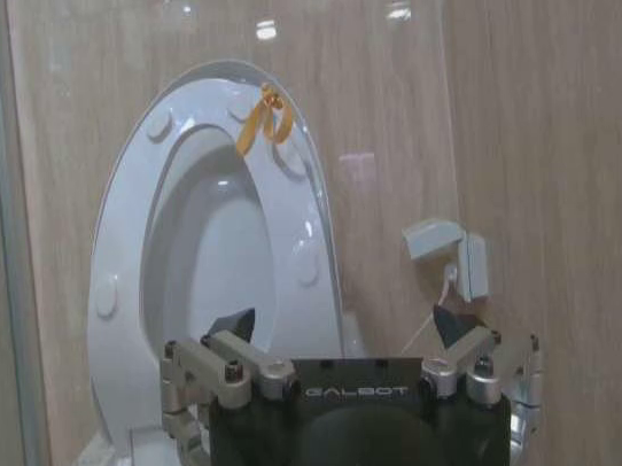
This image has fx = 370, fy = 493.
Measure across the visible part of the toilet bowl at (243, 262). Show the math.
Physical size ≈ 36.8 cm
Edges: (91, 277), (333, 254)
Size in pixels = √((333 - 91)² + (277 - 254)²) = 243 px
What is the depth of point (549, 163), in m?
0.527
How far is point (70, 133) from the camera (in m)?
0.921
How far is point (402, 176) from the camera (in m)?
0.880
